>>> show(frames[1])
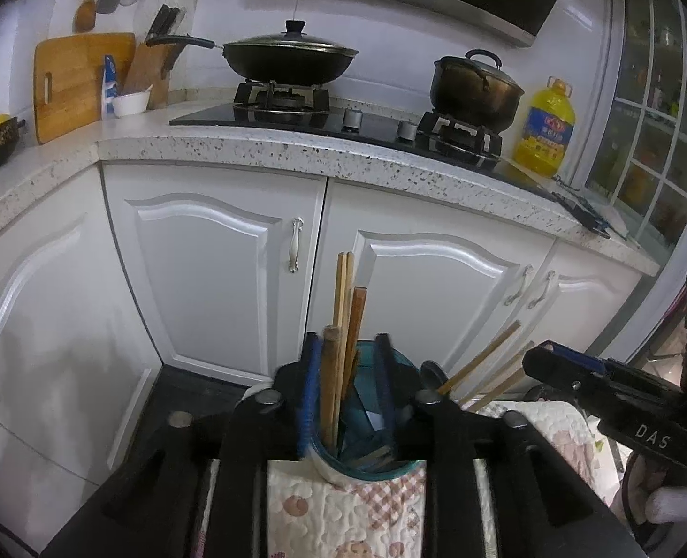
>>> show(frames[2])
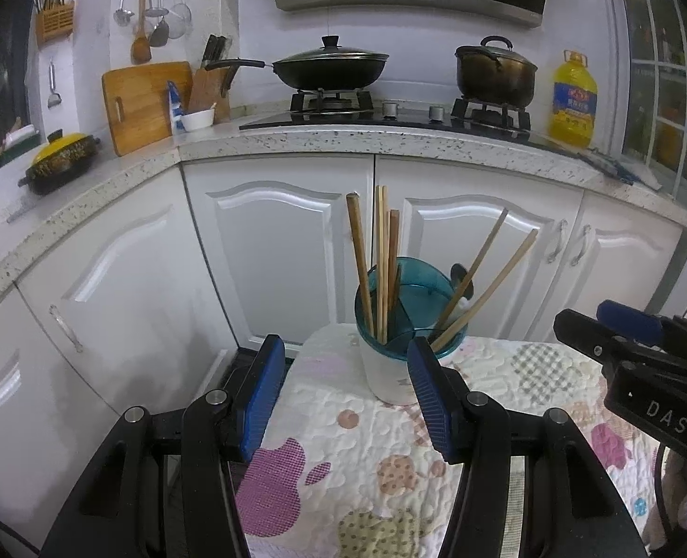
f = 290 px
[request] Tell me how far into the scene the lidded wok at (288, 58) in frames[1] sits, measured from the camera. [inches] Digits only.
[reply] 17.7
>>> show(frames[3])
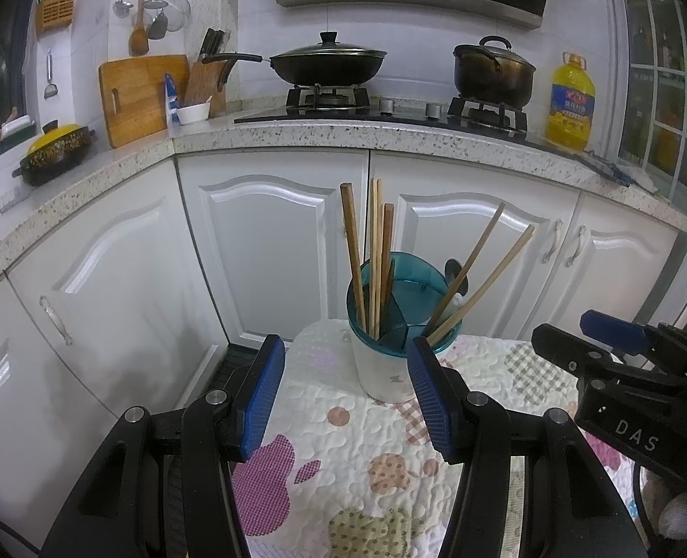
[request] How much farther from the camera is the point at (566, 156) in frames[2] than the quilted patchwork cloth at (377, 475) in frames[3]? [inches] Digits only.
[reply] 6.3
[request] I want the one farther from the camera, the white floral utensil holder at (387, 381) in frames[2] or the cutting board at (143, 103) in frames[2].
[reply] cutting board
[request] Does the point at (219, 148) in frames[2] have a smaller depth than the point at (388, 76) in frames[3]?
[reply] Yes.
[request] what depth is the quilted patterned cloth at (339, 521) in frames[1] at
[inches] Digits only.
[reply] 9.2
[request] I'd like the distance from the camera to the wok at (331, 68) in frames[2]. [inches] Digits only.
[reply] 22.3
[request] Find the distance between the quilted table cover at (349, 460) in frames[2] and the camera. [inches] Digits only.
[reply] 10.8
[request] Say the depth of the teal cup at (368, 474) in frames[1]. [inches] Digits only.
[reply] 7.6
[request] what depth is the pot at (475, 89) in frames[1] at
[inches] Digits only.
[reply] 18.5
